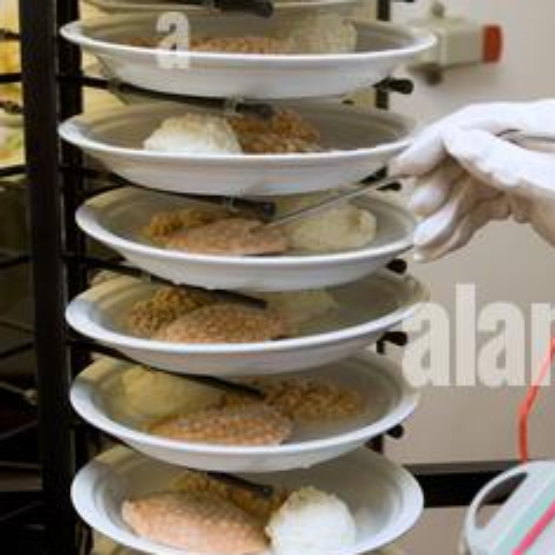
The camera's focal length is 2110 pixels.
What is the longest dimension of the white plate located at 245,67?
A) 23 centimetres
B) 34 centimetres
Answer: A)
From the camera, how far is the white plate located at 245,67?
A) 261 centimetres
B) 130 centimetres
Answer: B)
